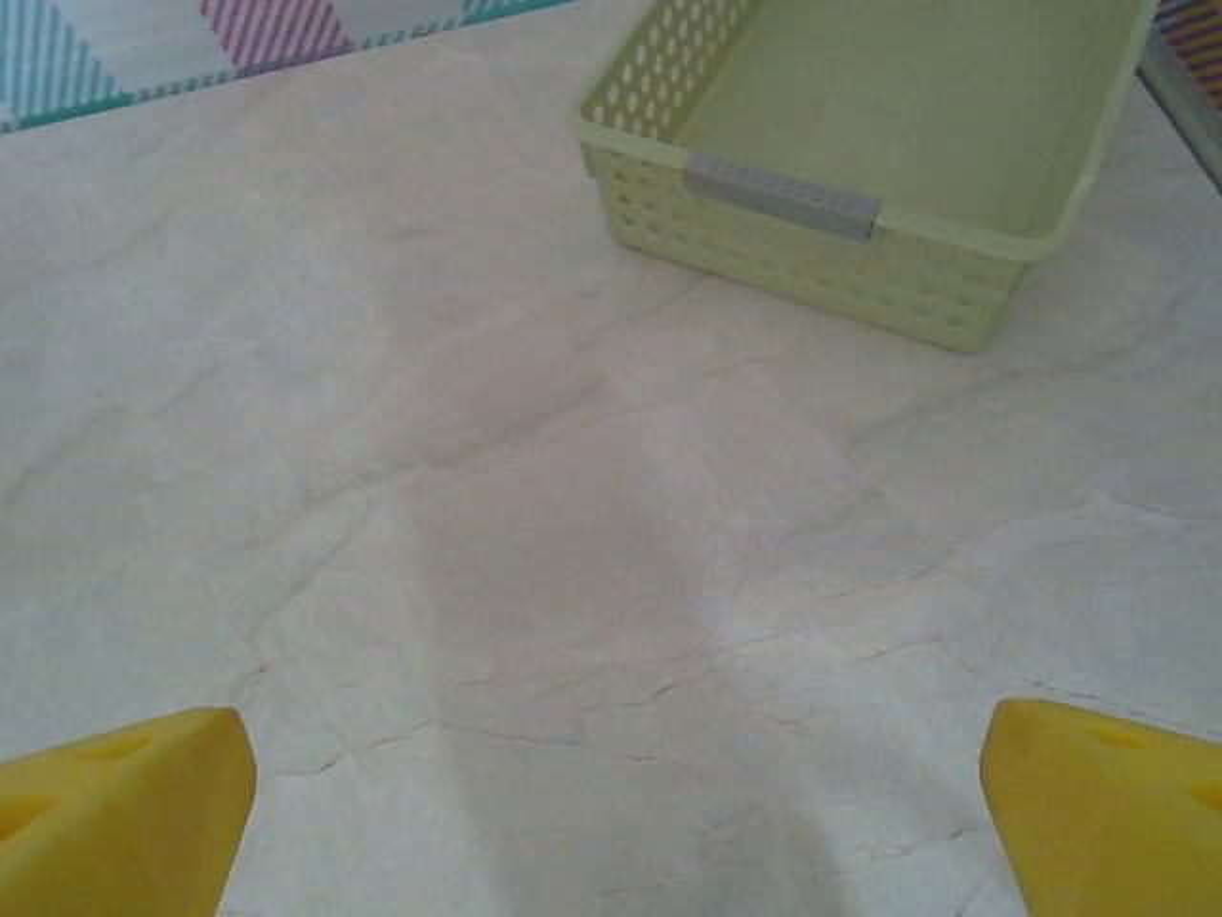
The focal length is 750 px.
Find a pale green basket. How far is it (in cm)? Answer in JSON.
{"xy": [875, 161], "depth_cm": 39.7}
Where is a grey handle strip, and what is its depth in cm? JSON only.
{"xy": [766, 191], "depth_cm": 29.6}
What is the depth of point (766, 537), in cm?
31.7
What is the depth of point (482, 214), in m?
0.427
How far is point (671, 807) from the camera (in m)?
0.277
